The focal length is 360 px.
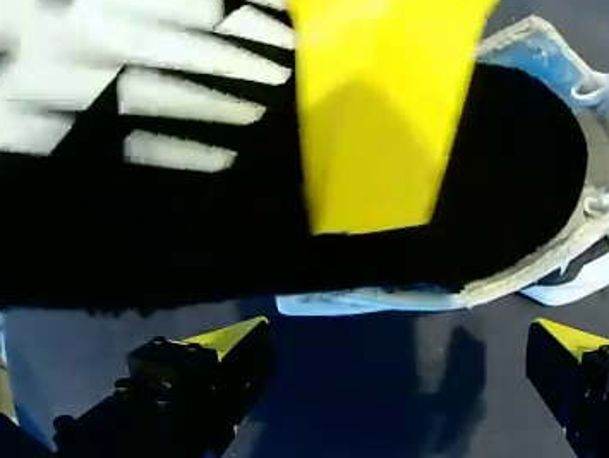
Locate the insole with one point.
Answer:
[172, 167]

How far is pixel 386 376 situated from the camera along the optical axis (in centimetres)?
18.6

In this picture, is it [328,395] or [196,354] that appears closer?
[196,354]

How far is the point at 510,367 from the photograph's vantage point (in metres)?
0.174

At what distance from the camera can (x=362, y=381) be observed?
0.615ft

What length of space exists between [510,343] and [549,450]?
8.5 cm

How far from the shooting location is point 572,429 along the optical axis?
0.197ft

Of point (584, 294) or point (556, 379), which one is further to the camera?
point (584, 294)

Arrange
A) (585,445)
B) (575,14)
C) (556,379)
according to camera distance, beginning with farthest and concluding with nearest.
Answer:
1. (575,14)
2. (556,379)
3. (585,445)

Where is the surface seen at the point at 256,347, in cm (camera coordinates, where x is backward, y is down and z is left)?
(-10.5, 3.5, 1.6)

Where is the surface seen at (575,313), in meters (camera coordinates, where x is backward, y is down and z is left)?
(-0.172, 0.057, -0.161)

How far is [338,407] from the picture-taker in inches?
7.37

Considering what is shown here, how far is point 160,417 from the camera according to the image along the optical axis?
62 mm

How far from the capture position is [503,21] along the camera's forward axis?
0.213 m

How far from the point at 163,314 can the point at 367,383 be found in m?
0.128

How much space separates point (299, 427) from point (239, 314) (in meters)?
0.074

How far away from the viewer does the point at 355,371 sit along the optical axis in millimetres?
189

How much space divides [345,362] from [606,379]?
153 mm
